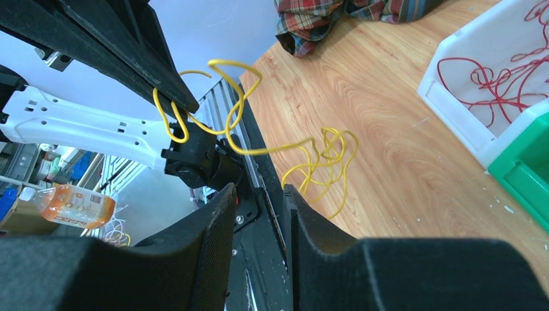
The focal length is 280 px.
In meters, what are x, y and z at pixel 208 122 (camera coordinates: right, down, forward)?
(-0.152, -0.076, 0.662)

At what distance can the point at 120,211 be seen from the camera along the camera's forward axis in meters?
0.748

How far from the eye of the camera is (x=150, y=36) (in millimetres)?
161

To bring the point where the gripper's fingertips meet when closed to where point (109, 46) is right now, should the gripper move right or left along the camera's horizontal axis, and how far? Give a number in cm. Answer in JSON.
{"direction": "left", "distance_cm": 7.0}

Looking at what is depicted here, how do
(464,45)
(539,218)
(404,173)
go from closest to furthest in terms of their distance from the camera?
(539,218) < (464,45) < (404,173)

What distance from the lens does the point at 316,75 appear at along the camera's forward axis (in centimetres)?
50.1

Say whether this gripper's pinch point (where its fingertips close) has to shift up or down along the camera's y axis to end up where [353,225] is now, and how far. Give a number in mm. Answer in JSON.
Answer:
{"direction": "down", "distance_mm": 69}

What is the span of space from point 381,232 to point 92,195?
73.1cm

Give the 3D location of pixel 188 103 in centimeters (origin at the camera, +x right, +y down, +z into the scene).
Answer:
(-4.5, -2.7, 15.0)

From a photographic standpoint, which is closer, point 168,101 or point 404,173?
point 168,101

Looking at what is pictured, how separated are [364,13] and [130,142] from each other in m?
0.421

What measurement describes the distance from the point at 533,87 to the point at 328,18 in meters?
0.314

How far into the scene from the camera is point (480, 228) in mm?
268

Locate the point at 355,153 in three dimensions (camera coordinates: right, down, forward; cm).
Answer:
(11.7, -0.1, 38.7)

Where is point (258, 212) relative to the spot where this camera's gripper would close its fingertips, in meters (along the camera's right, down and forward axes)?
(-0.015, 0.075, 0.297)

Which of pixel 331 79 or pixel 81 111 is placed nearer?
pixel 81 111

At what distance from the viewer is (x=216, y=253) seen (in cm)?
9.1

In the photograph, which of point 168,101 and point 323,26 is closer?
point 168,101

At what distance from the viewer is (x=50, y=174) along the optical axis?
2.126 meters

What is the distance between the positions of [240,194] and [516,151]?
371 millimetres

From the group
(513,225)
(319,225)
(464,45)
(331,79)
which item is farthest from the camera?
(331,79)

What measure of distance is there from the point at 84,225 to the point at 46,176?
186.6 cm

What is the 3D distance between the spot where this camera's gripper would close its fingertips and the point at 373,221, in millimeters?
233

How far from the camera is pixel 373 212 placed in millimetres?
339

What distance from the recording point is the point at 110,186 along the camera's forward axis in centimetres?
87.2

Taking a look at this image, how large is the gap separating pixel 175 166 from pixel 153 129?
60 mm

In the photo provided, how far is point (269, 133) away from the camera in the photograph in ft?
1.694
